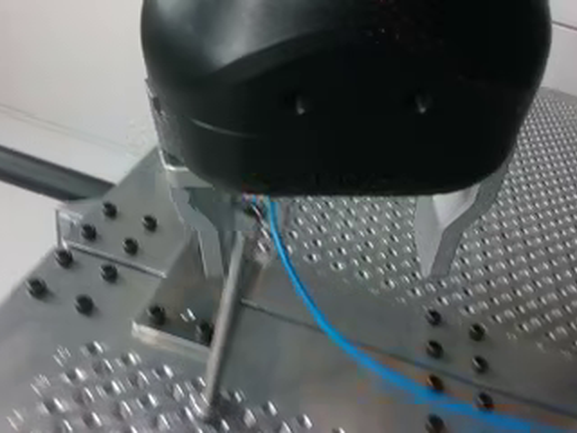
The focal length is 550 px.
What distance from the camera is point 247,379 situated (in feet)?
1.01

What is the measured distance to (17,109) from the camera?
1772 mm

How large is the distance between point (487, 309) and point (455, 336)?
0.163 ft

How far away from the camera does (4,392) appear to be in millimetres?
267

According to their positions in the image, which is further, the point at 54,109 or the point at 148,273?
the point at 54,109

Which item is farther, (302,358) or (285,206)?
(285,206)

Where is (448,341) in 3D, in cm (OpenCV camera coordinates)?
(10.8, 8.5, 36.9)

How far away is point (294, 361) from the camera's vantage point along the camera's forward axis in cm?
32.5

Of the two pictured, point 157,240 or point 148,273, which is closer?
point 148,273

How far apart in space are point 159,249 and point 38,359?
112mm

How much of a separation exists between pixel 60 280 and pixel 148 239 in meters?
0.07

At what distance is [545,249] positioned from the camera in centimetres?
49.9

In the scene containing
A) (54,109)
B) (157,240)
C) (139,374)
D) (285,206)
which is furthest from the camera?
(54,109)

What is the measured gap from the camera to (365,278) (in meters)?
0.41

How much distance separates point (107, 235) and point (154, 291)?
0.06 m

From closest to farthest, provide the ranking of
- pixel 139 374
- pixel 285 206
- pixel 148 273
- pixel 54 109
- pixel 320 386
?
pixel 139 374 < pixel 320 386 < pixel 148 273 < pixel 285 206 < pixel 54 109

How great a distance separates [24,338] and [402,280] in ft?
0.86

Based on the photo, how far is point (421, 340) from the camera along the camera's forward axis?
36.6 cm

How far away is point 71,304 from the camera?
1.055 ft

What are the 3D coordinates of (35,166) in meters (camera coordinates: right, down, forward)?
(-0.217, -0.042, 0.472)

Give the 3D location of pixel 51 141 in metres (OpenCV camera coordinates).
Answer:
(-0.740, -0.233, 1.718)

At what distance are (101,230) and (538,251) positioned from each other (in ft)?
1.22

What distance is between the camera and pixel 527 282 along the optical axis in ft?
1.47
